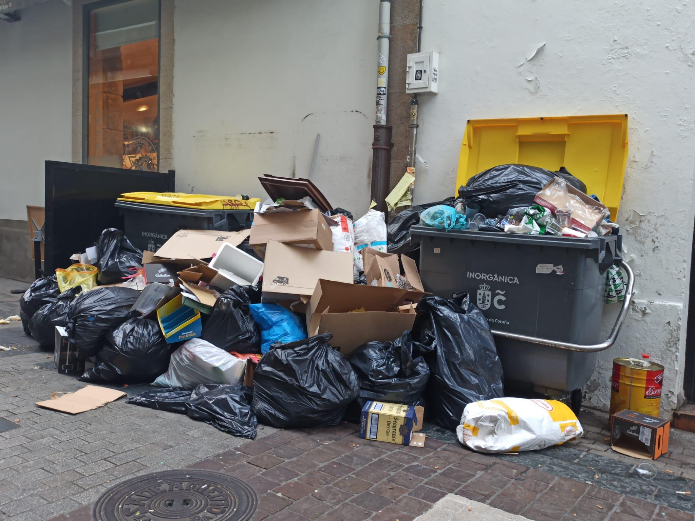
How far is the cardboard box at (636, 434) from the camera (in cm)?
335.7
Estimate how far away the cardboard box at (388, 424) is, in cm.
333.8
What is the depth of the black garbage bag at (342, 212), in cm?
510.5
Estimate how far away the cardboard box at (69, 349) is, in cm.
436.3
